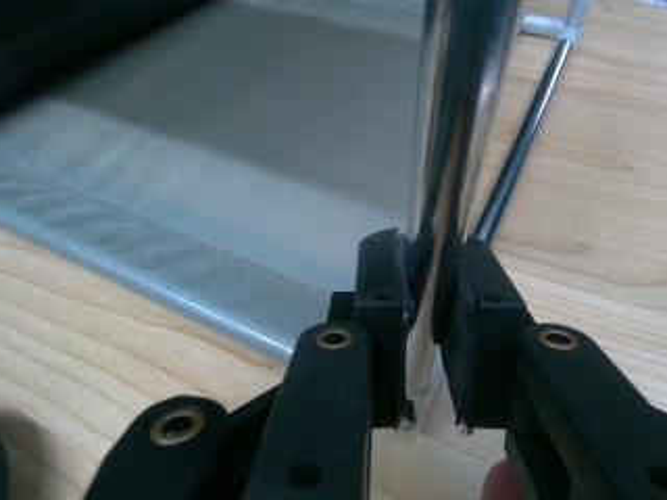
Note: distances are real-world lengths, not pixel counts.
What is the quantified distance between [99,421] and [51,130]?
0.164 meters

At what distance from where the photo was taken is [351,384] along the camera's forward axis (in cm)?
6.2

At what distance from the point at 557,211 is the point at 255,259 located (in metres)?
0.129

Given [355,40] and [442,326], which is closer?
[442,326]

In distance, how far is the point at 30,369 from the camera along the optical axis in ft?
0.530

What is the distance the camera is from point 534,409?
0.216 ft

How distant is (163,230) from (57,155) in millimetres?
81

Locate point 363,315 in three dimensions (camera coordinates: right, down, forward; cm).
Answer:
(0.5, 1.1, 7.6)

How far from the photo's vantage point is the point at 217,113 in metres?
0.245

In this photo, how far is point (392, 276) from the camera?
83mm

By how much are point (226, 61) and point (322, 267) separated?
0.557 feet

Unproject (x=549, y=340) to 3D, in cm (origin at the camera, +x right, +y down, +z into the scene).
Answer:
(3.5, 1.5, 7.0)

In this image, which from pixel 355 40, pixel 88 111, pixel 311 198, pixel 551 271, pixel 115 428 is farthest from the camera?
pixel 355 40

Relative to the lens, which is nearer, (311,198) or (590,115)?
(311,198)

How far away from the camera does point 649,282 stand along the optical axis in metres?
0.163

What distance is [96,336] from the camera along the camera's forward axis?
16.7 centimetres

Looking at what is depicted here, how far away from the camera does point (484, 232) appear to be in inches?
7.11
